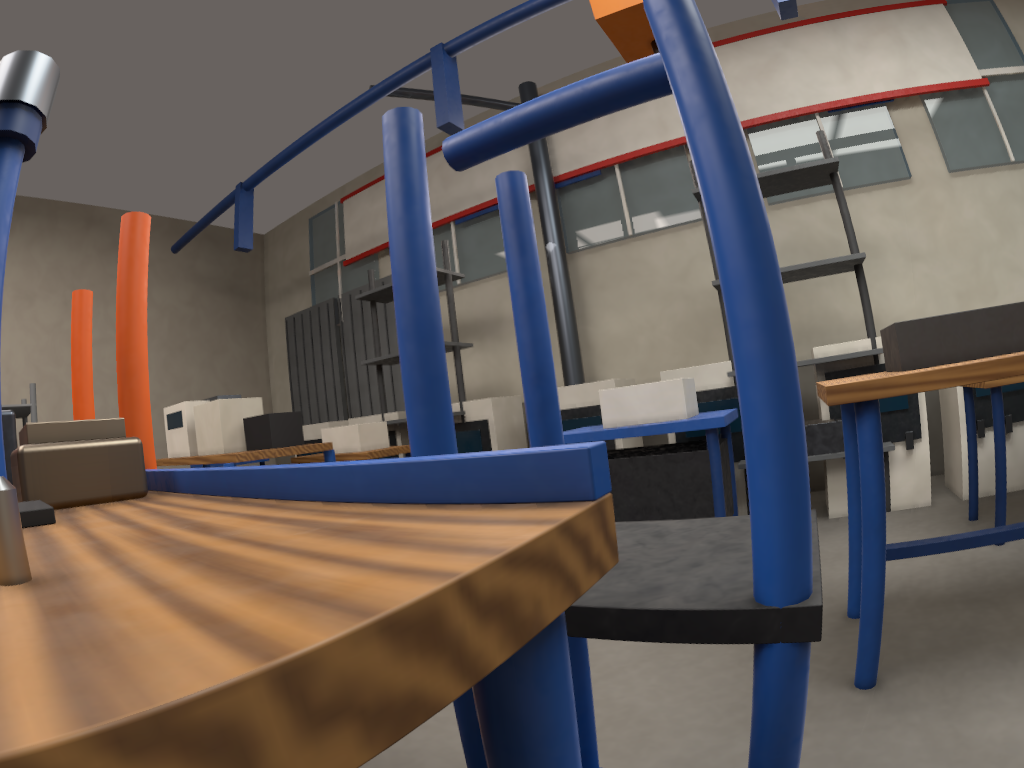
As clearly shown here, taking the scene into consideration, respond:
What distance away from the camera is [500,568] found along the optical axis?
21.6cm

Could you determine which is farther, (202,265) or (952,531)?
(202,265)

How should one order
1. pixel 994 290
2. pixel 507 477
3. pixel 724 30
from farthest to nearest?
pixel 724 30 > pixel 994 290 > pixel 507 477

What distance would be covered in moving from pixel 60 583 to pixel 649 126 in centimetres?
461.7

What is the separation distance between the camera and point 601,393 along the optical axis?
264.3 centimetres

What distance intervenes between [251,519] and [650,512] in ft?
7.506

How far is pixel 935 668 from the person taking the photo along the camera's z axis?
0.969 meters

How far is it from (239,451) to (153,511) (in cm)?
302.5

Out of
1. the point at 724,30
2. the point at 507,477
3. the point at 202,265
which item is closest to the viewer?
the point at 507,477

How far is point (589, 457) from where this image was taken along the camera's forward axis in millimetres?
312

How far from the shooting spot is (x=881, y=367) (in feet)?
8.174

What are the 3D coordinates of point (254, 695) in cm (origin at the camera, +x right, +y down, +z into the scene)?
(-6.9, 8.4, 11.0)

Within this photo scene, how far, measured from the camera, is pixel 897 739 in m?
0.776

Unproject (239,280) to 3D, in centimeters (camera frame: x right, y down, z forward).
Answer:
(-397.3, -150.9, 672.2)

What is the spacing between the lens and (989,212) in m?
2.597

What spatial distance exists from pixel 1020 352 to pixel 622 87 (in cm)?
132.5

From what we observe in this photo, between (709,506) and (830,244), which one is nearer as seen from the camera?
(709,506)

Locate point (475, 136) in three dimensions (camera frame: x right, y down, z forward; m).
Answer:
(-0.057, -0.388, 0.746)

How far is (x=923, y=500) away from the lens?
2.347 meters

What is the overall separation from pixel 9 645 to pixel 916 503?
11.485 ft

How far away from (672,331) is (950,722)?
11.653 ft

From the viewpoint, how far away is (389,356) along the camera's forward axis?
4.249 metres
